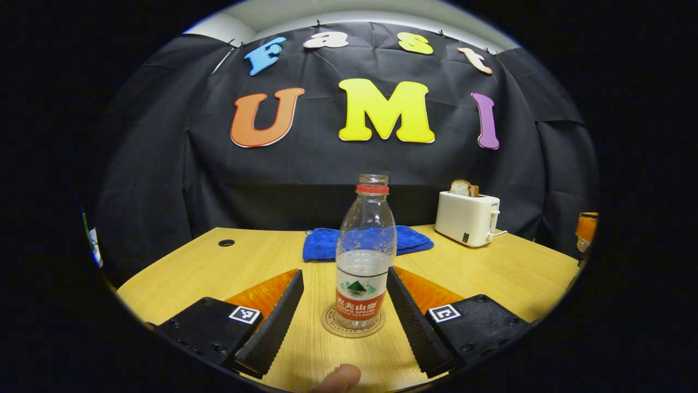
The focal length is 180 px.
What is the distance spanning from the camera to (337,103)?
0.531m

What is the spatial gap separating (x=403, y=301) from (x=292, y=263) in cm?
31.3

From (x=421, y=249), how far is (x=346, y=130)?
0.477 metres

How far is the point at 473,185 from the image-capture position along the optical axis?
0.442 metres

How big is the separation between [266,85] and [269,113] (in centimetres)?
19.1

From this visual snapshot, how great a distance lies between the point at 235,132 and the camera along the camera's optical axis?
0.505 metres

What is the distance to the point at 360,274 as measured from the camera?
14.4cm

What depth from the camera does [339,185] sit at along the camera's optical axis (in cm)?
54.8

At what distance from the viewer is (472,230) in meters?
0.386

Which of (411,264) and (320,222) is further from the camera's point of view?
(320,222)

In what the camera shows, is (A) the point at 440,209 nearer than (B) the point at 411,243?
No

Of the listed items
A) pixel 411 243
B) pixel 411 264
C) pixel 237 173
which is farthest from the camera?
pixel 237 173

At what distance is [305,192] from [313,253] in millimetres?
249

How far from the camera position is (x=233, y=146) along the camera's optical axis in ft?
1.662

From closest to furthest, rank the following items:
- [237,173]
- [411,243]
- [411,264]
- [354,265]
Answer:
[354,265] → [411,264] → [411,243] → [237,173]

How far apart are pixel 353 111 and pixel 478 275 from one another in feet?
2.130

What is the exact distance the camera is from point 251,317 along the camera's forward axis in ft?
0.193

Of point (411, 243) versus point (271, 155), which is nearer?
point (411, 243)

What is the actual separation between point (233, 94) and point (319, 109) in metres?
0.429

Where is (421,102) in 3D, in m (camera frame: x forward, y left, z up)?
(0.509, -0.276, 0.409)

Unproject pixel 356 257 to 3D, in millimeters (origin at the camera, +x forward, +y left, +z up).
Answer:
(145, -8, -59)

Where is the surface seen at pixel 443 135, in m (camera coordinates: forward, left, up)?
(0.522, -0.346, 0.263)

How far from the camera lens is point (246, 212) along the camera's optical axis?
550 mm
